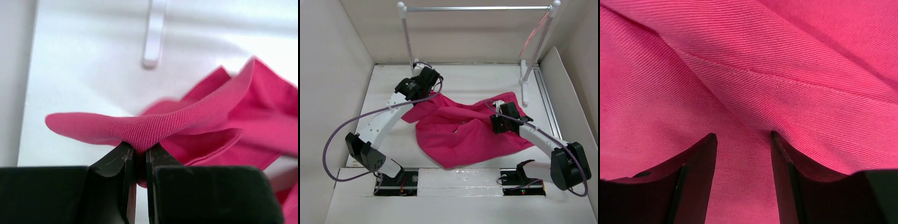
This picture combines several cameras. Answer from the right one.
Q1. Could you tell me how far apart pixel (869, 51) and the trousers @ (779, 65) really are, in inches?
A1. 2.7 in

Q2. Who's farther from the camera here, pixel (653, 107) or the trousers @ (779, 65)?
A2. pixel (653, 107)

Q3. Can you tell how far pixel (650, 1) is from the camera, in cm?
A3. 11.2 cm

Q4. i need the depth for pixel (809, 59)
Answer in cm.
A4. 13.2 cm

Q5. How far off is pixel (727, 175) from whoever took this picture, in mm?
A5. 176 mm

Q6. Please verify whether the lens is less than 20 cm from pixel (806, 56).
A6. yes

